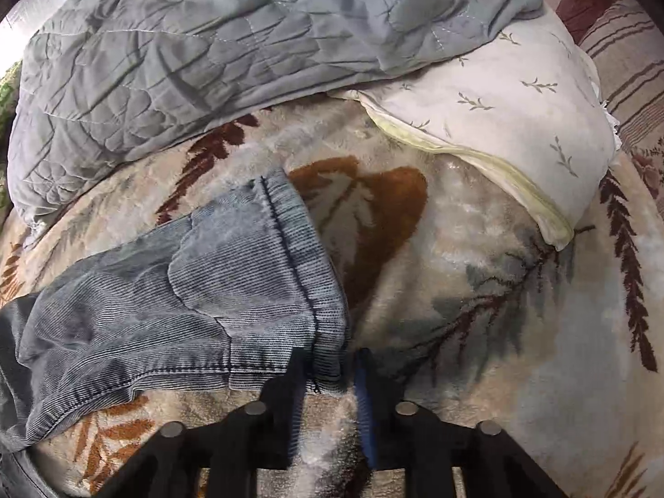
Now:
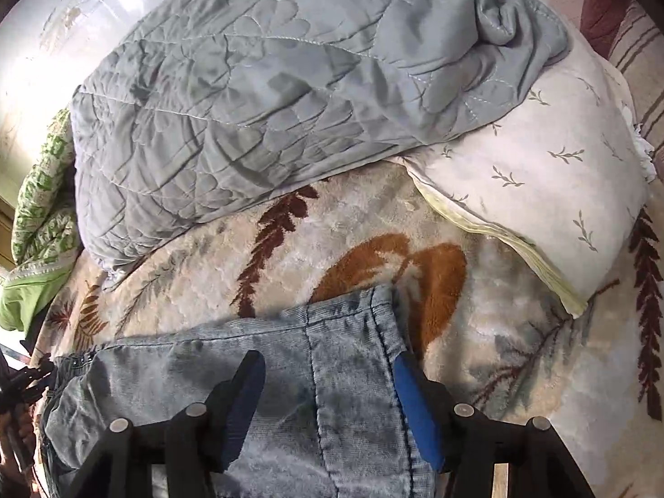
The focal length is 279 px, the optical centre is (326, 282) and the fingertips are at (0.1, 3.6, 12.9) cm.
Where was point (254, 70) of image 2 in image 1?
out of view
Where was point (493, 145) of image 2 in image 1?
[459, 75]
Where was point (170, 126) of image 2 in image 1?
[115, 43]
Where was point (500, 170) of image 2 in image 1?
[467, 96]
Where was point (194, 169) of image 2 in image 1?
[129, 85]
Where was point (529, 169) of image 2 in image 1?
[499, 95]
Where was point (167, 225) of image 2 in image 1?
[92, 159]
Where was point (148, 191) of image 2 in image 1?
[77, 115]
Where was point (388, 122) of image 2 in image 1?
[348, 41]
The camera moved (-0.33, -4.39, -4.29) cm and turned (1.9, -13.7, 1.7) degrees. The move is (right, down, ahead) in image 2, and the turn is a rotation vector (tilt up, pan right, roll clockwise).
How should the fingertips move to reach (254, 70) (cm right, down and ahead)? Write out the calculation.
In image 1: out of view, so can't triangulate
Depth by eye ≈ 16.3 cm
Right of the camera ≈ -5.6 cm
Down from the camera ≈ -16.2 cm
Offset = (right, down, depth) - fingertips = (-5.6, -16.2, 16.3) - (0.1, 3.6, 12.9) = (-5.7, -19.8, 3.4) cm
Between the fingers? no
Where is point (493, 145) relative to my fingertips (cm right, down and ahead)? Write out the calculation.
In image 1: (459, 75)
Lens distortion: too large to triangulate
Depth by eye ≈ 16.3 cm
Right of the camera ≈ 12.5 cm
Down from the camera ≈ -10.2 cm
Offset = (right, down, depth) - fingertips = (12.5, -10.2, 16.3) - (0.1, 3.6, 12.9) = (12.4, -13.8, 3.4) cm
Between the fingers? no
